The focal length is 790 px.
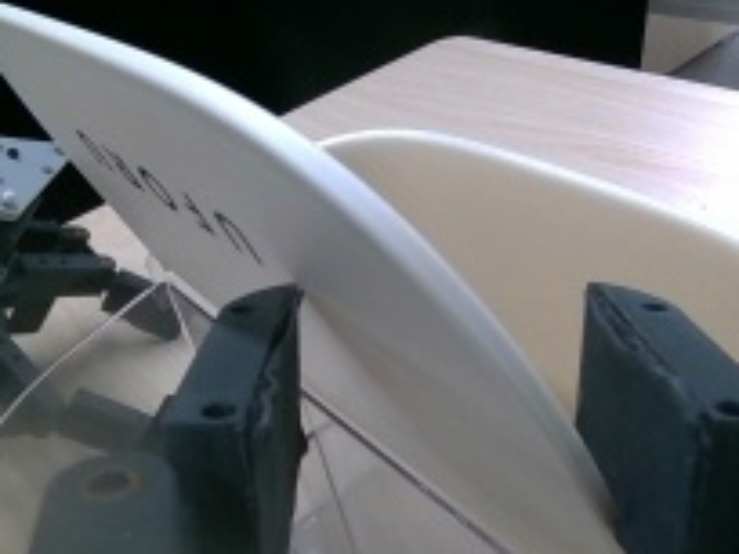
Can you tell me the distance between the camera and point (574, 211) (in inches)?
7.82

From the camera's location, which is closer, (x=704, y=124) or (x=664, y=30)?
(x=704, y=124)

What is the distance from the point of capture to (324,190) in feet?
0.27

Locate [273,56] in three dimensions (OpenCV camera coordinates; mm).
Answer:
(-127, -293, 1054)

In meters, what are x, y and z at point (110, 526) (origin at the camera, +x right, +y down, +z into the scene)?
(-0.021, 0.020, 0.062)

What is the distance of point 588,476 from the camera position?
0.291ft

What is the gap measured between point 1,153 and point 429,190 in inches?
7.15

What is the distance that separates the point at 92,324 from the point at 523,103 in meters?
0.33

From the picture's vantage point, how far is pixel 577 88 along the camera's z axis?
568mm

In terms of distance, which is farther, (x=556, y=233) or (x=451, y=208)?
(x=451, y=208)

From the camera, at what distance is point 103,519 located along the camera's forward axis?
0.06m

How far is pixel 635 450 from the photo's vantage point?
0.09 metres

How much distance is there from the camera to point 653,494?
0.265 ft

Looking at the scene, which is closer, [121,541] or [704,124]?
[121,541]

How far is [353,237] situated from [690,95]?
0.51 m

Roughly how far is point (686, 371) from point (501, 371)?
0.02 meters

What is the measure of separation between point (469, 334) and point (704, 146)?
1.449 ft

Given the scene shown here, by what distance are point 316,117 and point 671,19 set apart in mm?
1551

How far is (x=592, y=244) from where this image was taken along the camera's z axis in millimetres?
198

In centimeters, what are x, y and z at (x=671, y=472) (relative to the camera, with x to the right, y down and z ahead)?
(3.0, 1.9, 7.7)

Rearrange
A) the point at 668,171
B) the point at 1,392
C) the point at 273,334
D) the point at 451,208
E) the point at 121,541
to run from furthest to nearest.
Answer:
the point at 668,171 > the point at 1,392 > the point at 451,208 > the point at 273,334 > the point at 121,541

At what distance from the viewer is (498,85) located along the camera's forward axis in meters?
0.60

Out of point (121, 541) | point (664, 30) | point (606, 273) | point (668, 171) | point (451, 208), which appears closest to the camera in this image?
point (121, 541)
